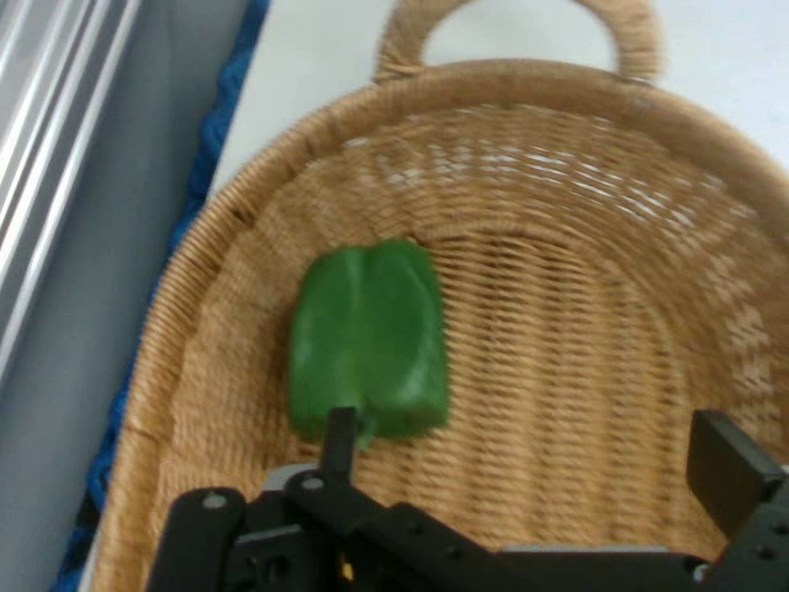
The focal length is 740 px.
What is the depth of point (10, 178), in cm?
42.4
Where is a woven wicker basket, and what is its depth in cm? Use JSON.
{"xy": [555, 82], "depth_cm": 29.7}
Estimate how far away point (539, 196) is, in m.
0.345
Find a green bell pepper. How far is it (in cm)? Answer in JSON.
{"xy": [366, 339], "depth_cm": 28.2}
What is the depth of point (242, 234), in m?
0.316
